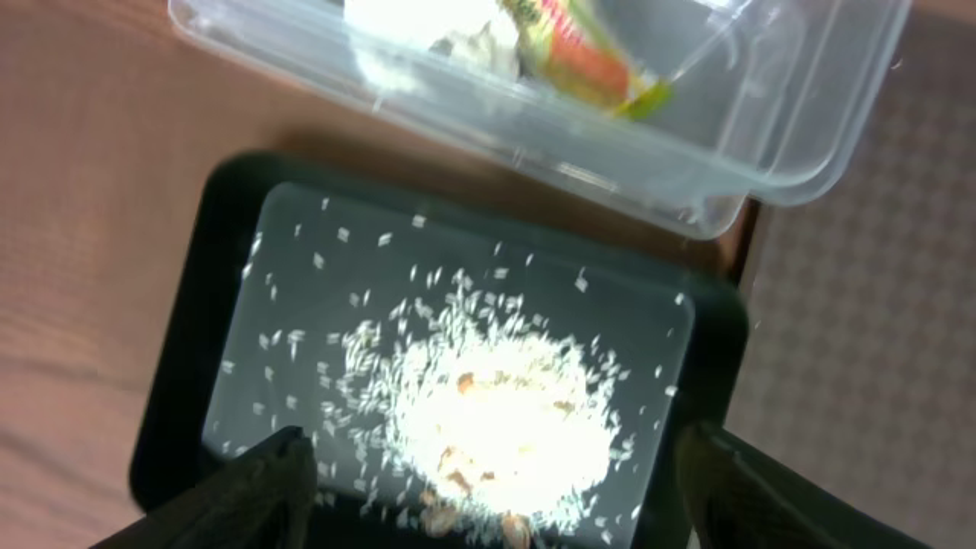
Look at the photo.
Measured along the approach axis, the fingertips are short of the yellow-and-orange wrapper at pixel x=574, y=55 by 8 inches.
To aim directly at the yellow-and-orange wrapper at pixel x=574, y=55, the end effector must shift, in its own camera frame, up.
The gap from the gripper tips to the black tray at pixel x=665, y=314 is around 8 inches.
To line up with the yellow-and-orange wrapper at pixel x=574, y=55, the gripper must shift right.
